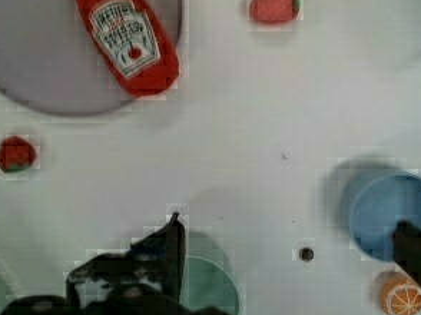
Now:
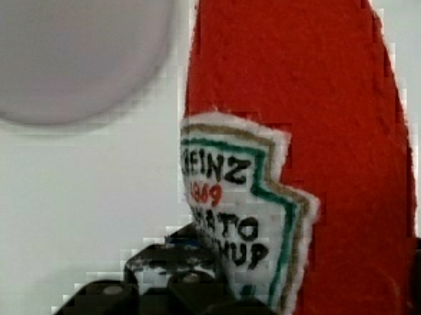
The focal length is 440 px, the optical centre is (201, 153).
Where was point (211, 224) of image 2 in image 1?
moved
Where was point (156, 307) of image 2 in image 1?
on the gripper
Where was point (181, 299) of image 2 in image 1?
on the gripper
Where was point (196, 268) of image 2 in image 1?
on the gripper
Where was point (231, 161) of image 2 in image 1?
moved
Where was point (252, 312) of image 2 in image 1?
on the gripper
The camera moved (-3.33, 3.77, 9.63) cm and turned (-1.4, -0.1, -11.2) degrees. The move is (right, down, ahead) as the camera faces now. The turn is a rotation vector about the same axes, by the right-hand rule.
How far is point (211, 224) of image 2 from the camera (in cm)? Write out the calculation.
Same point in image 1: it moved, so can't triangulate
Estimated depth ≈ 12.9 cm
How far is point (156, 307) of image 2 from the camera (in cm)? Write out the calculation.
Same point in image 1: it moves with the camera, so can't triangulate
Estimated depth ≈ 10.5 cm
